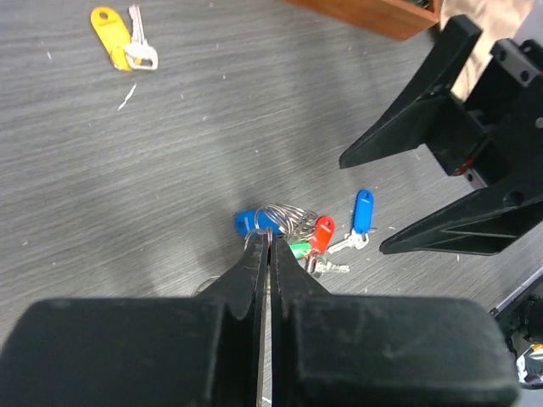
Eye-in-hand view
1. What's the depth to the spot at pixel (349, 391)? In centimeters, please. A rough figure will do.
3 centimeters
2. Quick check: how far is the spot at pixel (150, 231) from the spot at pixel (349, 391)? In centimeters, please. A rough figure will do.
25 centimeters
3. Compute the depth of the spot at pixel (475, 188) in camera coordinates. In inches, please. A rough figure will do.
10 inches
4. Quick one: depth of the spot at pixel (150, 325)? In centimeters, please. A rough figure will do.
3 centimeters
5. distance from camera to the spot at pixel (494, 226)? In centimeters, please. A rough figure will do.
21 centimeters
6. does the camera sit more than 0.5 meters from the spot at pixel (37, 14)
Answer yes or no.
No
